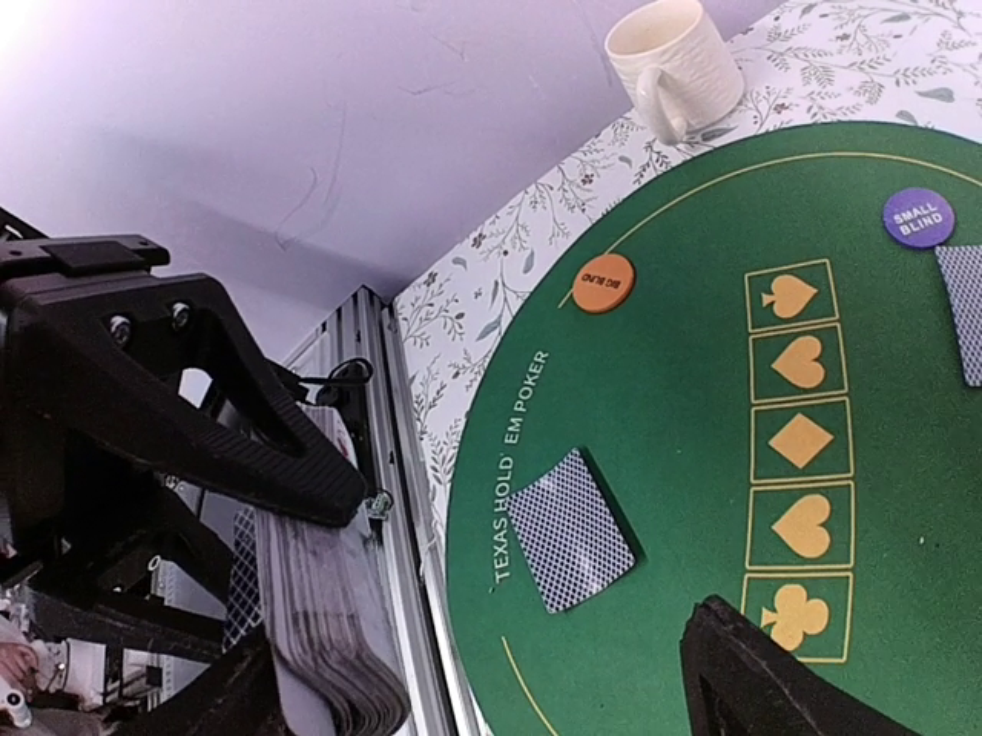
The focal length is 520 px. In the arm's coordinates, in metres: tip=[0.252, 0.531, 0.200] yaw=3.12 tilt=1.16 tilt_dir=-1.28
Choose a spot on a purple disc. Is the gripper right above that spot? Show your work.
Purple disc: at (918, 215)
Where the gripper would land: (722, 645)
Offset right in the picture ≈ 0.186 m
Offset up in the picture ≈ 0.192 m
Picture right, in the arm's axes = (cos(yaw), sin(yaw)) = (cos(3.12), sin(3.12)) = (-1.000, 0.022)
Picture up, in the arm's axes = (-sin(yaw), cos(yaw)) = (-0.022, -1.000)
Move = offset right · picture right + offset up · picture up = 0.186 · (-1.000, 0.022) + 0.192 · (-0.022, -1.000) = (-0.190, -0.188) m
Goal = tip + move = (0.252, 0.531) + (-0.190, -0.188) = (0.062, 0.343) m
Length of the move = √((-0.190)² + (-0.188)²) = 0.267 m
Lined up (within 0.02 m)? 0.267 ≥ 0.02, so no
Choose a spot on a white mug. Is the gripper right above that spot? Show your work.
White mug: at (680, 75)
Where the gripper would land: (722, 645)
Offset right in the picture ≈ 0.092 m, ignoring height (the point only appears left of the landing spot because of the viewpoint)
Offset up in the picture ≈ 0.364 m
Picture right, in the arm's axes = (cos(yaw), sin(yaw)) = (cos(3.12), sin(3.12)) = (-1.000, 0.022)
Picture up, in the arm's axes = (-sin(yaw), cos(yaw)) = (-0.022, -1.000)
Move = offset right · picture right + offset up · picture up = 0.092 · (-1.000, 0.022) + 0.364 · (-0.022, -1.000) = (-0.100, -0.362) m
Goal = tip + move = (0.252, 0.531) + (-0.100, -0.362) = (0.152, 0.169) m
Length of the move = √((-0.100)² + (-0.362)²) = 0.376 m
Lined up (within 0.02 m)? 0.376 ≥ 0.02, so no
